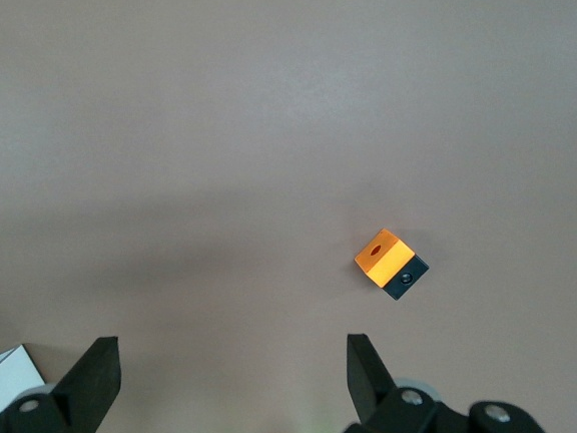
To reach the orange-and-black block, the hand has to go right.
